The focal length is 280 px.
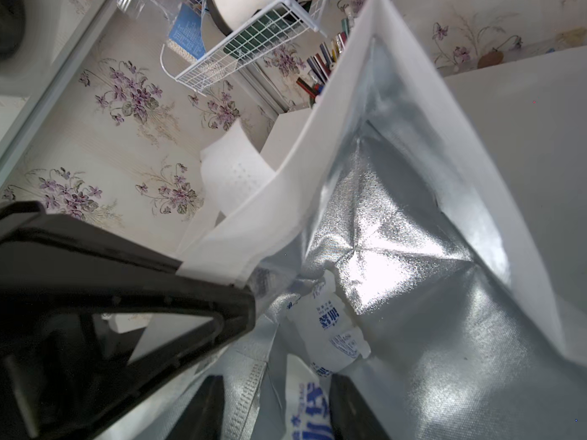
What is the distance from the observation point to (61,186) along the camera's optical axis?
48.9 centimetres

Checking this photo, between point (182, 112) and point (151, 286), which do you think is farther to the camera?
point (182, 112)

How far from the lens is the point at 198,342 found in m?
0.096

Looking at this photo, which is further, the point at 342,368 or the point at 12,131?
the point at 12,131

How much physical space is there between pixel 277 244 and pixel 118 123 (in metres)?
0.592

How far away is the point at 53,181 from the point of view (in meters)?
0.482

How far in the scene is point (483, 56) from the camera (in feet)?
1.411

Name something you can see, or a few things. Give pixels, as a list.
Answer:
- ice pack (311, 433)

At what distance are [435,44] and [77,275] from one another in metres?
0.532

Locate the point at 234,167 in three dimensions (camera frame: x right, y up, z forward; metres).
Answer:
(-0.020, 0.016, 0.094)

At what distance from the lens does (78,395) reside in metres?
0.083

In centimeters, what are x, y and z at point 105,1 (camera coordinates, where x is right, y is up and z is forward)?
(-32.8, 35.4, 47.5)

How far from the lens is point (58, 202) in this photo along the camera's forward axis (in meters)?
0.490

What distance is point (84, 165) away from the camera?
1.673ft

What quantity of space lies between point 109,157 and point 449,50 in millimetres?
613

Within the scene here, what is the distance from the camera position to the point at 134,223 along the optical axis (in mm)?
577

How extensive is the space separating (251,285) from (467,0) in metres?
0.467

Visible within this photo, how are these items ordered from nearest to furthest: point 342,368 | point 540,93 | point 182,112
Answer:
point 342,368, point 540,93, point 182,112
